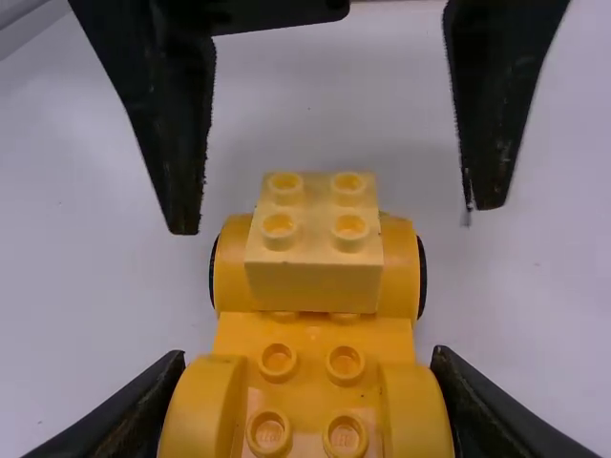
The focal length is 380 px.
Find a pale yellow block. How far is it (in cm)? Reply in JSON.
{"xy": [316, 271], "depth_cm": 8.6}
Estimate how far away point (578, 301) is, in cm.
12.1
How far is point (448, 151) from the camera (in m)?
0.179
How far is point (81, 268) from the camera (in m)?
0.142
